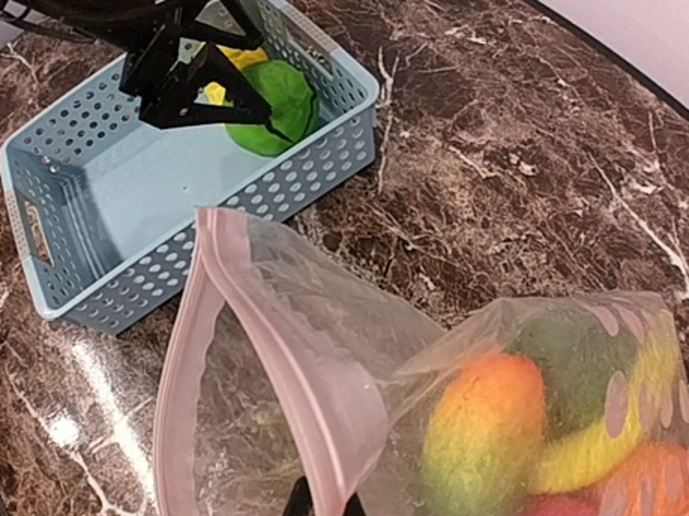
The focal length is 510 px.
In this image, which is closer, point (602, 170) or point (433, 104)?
point (602, 170)

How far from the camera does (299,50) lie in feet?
1.396

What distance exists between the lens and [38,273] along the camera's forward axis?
13.07 inches

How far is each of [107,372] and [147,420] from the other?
0.185 ft

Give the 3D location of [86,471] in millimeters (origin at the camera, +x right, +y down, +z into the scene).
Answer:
(-202, 171, 348)

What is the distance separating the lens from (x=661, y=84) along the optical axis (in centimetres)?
43.5

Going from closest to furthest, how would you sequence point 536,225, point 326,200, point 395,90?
point 536,225
point 326,200
point 395,90

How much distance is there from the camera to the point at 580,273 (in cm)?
36.4

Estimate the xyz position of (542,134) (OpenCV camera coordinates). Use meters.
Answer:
(0.173, -0.106, 0.417)

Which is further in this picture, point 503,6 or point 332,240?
point 503,6

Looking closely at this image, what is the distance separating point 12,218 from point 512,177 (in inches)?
16.09

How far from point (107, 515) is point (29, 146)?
334 mm

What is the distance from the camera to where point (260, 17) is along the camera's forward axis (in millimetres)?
450

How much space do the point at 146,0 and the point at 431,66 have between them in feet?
0.920

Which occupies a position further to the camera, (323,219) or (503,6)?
(503,6)

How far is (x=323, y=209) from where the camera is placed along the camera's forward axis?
1.364 feet

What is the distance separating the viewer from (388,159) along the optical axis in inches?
16.80

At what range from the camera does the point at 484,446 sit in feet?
0.761

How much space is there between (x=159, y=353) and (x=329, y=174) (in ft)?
0.634

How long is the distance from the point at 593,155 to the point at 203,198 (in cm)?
34.1

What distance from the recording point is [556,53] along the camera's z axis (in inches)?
17.83

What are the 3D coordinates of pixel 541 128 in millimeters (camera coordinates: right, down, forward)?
(173, -112, 420)

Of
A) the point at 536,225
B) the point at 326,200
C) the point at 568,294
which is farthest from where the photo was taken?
the point at 326,200
